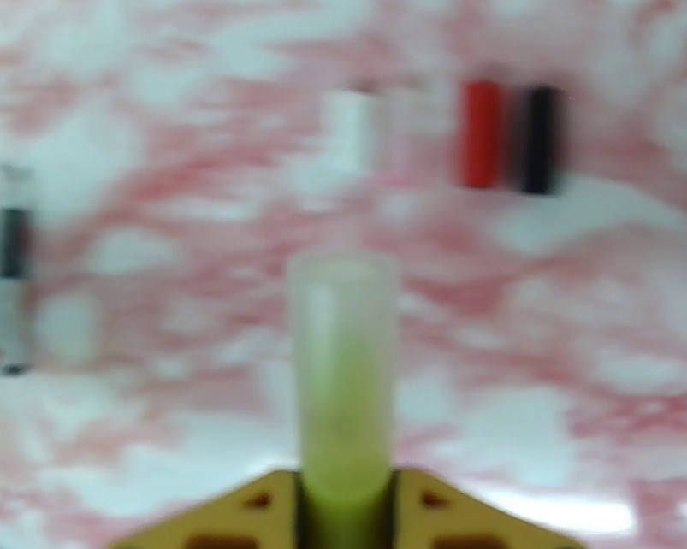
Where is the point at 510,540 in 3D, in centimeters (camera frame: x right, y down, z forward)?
(2.2, 3.6, 6.7)

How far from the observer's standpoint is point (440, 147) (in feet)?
0.686

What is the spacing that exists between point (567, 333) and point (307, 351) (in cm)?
14.2

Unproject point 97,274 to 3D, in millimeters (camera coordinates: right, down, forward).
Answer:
(-132, 2, 287)

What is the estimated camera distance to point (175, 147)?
261mm

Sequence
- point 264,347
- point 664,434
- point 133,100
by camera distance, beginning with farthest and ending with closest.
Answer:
1. point 133,100
2. point 264,347
3. point 664,434

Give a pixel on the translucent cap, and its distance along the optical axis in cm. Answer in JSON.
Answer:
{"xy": [345, 320], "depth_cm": 7.7}

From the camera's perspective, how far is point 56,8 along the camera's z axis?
1.001ft

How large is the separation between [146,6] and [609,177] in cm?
24.4

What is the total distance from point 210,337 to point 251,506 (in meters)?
0.182

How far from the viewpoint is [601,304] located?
187 mm

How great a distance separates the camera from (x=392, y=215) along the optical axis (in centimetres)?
21.8

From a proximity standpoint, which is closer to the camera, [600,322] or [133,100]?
[600,322]

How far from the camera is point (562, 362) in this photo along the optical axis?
0.194 metres

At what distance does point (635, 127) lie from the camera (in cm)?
17.9

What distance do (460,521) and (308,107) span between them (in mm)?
192

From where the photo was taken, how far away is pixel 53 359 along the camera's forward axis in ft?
1.010

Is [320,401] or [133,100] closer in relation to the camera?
[320,401]
